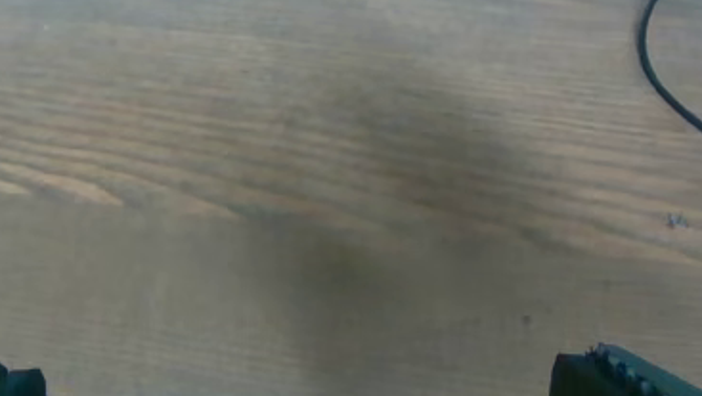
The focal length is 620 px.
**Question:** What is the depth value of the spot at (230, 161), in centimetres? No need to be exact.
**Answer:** 39 cm

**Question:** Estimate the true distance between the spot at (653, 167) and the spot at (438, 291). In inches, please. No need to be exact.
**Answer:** 6 in

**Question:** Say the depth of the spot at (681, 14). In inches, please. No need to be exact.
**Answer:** 18 in

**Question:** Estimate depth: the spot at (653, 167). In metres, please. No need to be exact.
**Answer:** 0.40 m

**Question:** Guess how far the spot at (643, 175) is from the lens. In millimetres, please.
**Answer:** 399 mm

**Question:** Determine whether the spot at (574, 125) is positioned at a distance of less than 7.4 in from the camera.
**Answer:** no

